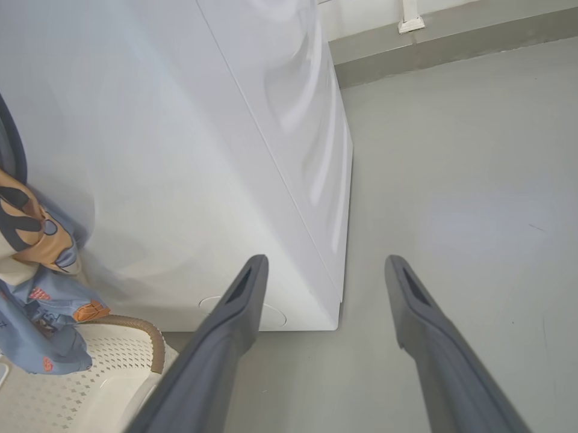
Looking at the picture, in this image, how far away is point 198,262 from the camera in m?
0.277

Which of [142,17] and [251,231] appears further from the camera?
[251,231]

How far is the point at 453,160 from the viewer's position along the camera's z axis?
50.1 cm

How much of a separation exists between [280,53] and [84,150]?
0.183 m

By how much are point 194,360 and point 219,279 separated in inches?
9.46

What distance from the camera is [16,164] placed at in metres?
0.248

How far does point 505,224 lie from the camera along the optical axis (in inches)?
15.19

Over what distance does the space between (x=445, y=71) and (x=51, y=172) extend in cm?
80.8

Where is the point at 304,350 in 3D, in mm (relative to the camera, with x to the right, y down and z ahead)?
(21, 175, 383)

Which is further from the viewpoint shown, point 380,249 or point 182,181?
point 380,249

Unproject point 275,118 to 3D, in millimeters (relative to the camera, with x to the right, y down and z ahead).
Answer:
(-11, -84, 251)

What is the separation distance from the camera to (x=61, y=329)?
332 mm

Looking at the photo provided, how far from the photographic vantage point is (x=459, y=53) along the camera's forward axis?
0.688m

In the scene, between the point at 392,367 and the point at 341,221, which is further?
the point at 341,221

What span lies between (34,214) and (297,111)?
10.02 inches

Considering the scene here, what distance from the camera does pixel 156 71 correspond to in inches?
5.71

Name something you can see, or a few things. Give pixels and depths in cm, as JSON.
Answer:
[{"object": "washing machine", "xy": [171, 150], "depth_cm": 18.1}]

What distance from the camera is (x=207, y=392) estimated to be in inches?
2.40
